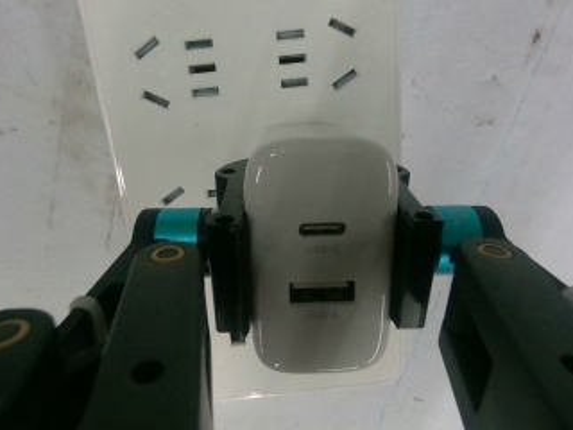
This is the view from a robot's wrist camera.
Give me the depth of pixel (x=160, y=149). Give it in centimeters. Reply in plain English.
Pixel (x=160, y=149) sits 11.4 centimeters from the camera.

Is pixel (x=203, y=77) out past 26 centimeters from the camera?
No

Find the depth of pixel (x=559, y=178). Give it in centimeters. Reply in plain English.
Pixel (x=559, y=178) lies at roughly 15.3 centimeters from the camera.

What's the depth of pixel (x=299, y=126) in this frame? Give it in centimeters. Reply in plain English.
The camera sees pixel (x=299, y=126) at a depth of 11.3 centimeters.

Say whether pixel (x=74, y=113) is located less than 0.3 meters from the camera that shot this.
Yes

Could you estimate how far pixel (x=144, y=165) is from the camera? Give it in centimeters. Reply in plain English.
The camera is separated from pixel (x=144, y=165) by 11.5 centimeters.

